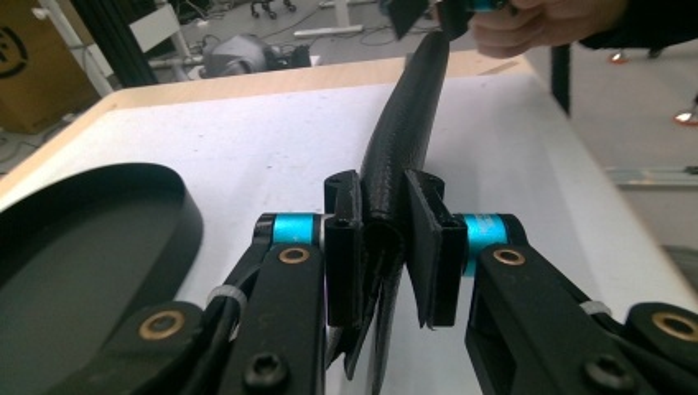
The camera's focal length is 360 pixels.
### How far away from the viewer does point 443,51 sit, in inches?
The depth is 8.6 in.

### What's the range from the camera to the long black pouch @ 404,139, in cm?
Roughly 12.7 cm from the viewpoint.

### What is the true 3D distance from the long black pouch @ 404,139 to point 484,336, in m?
That's roughly 0.073 m.

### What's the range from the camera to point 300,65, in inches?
Roughly 68.7 in from the viewpoint.

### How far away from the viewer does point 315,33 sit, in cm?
244.4 cm, roughly.

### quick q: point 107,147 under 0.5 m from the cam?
Yes.

